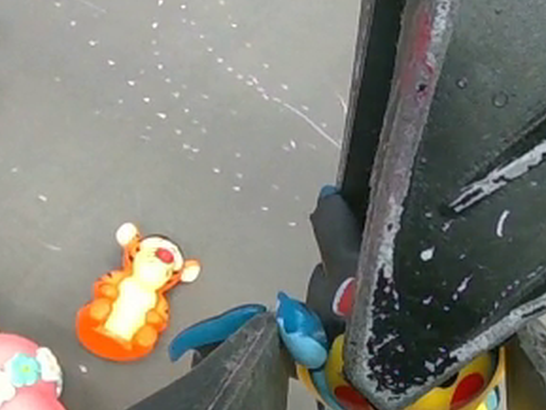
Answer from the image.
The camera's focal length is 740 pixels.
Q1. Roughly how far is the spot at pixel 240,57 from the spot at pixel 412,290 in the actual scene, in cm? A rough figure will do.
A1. 27 centimetres

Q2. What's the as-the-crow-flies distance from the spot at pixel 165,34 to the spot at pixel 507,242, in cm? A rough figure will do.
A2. 29 centimetres

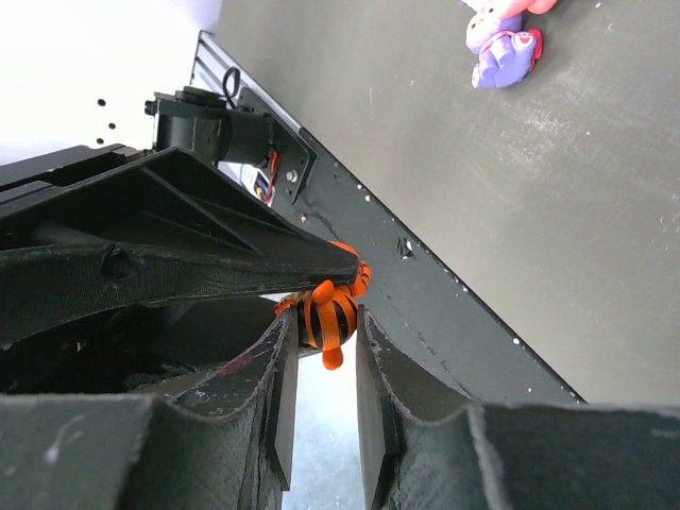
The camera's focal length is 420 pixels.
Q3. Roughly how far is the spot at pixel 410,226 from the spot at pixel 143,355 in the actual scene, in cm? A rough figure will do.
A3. 27 centimetres

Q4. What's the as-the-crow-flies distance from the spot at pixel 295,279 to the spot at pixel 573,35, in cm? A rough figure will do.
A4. 24 centimetres

